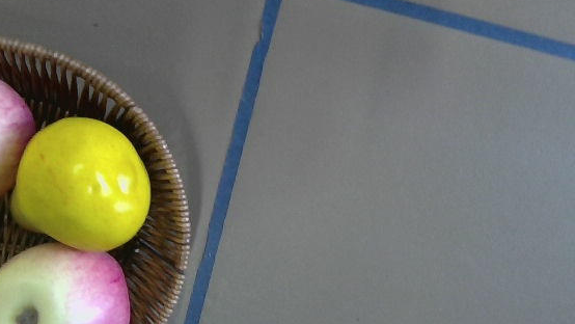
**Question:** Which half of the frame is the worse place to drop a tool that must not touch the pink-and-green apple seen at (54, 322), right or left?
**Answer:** Left

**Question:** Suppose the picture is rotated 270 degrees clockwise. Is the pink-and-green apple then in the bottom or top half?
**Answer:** Bottom

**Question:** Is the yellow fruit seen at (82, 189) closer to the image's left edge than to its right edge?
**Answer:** Yes

